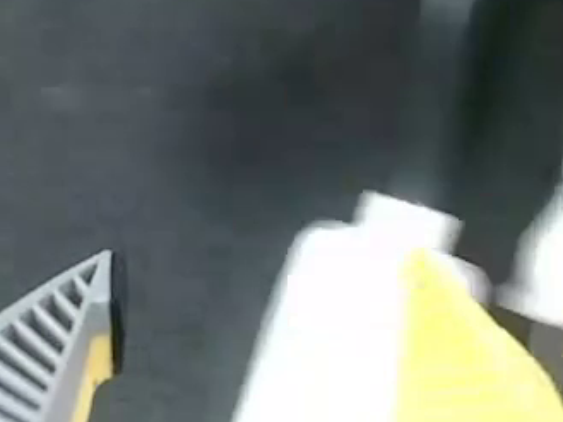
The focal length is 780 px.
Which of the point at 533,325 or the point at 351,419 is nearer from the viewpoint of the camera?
the point at 351,419

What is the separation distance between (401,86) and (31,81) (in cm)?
7.3

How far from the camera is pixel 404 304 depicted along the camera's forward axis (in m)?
0.117

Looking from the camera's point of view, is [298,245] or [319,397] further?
[298,245]

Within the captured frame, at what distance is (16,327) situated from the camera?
0.103 metres

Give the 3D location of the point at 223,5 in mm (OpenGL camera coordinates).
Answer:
(-11, 40, -150)

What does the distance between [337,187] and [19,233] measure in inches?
2.58

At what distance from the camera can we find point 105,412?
0.523ft

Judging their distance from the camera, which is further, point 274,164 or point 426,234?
point 274,164

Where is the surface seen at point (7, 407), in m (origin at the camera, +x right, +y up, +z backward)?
(-0.033, -0.024, -0.091)

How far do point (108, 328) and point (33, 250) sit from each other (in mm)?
52

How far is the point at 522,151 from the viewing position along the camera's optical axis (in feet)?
0.492

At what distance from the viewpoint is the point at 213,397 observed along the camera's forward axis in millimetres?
158

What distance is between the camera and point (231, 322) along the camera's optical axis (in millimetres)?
156

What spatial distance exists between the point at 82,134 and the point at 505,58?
81 mm

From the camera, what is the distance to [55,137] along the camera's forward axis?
154 millimetres

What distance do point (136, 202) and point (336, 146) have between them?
0.135 feet

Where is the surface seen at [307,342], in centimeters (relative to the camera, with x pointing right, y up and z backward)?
(0.4, -2.1, -12.8)

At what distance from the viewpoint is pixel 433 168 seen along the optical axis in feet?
0.495

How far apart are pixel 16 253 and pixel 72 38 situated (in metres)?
0.046

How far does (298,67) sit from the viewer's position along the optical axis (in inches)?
5.92
